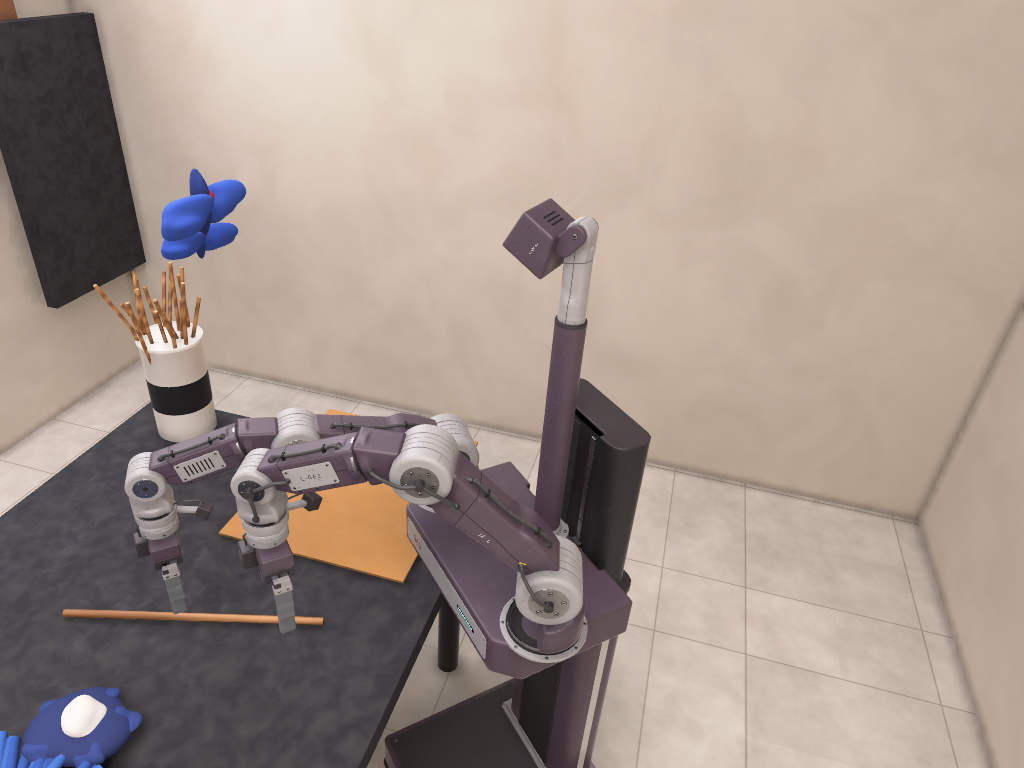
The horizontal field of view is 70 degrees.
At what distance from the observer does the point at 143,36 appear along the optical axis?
2859mm

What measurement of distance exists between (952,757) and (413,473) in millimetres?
2062

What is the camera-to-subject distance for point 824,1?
2.216m

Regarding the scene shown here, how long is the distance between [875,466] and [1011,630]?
88.5 centimetres

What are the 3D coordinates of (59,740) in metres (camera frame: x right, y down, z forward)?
(-0.744, 0.587, 1.197)

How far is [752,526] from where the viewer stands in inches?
115.09

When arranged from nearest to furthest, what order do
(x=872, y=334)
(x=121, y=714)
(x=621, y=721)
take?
1. (x=121, y=714)
2. (x=621, y=721)
3. (x=872, y=334)

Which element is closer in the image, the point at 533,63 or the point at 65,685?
the point at 65,685

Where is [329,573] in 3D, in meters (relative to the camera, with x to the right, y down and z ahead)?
(-0.407, 0.423, 1.623)

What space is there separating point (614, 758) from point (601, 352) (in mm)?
1533

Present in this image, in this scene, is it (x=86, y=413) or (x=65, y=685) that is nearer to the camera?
(x=65, y=685)

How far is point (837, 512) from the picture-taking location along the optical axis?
303.3cm

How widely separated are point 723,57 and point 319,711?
2213mm

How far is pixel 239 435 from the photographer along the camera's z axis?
1232 millimetres

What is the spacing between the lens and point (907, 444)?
286.4 centimetres

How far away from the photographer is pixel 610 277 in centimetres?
284.5

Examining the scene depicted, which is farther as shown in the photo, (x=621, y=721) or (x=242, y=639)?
(x=621, y=721)

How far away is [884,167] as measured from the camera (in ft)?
7.868

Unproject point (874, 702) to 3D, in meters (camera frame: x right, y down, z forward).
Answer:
(1.132, 0.994, 2.271)

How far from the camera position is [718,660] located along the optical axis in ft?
7.756

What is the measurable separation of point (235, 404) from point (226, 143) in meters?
1.162

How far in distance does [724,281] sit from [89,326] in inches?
109.29

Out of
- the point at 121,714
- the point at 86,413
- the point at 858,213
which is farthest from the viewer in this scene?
the point at 86,413
